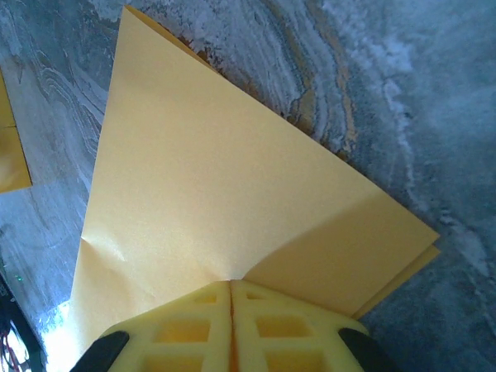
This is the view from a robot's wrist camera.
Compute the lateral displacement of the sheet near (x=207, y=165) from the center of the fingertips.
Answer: The TCP must translate sideways to align with the sheet near (x=207, y=165), by 0.3 inches left.
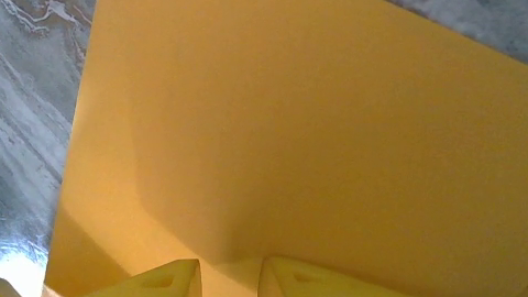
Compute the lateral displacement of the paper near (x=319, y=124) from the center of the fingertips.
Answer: The TCP must translate sideways to align with the paper, by 0.6 inches right.
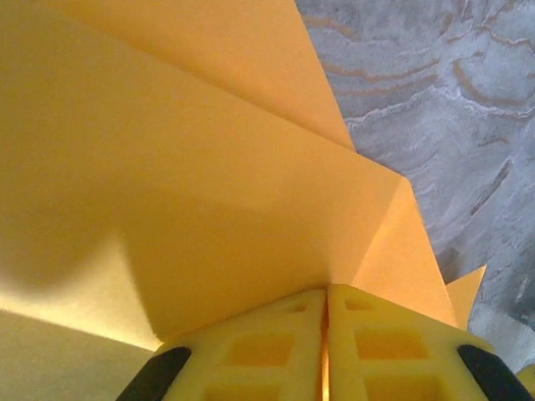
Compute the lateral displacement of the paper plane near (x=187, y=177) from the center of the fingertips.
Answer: The TCP must translate sideways to align with the paper plane near (x=187, y=177), by 0.8 inches left.
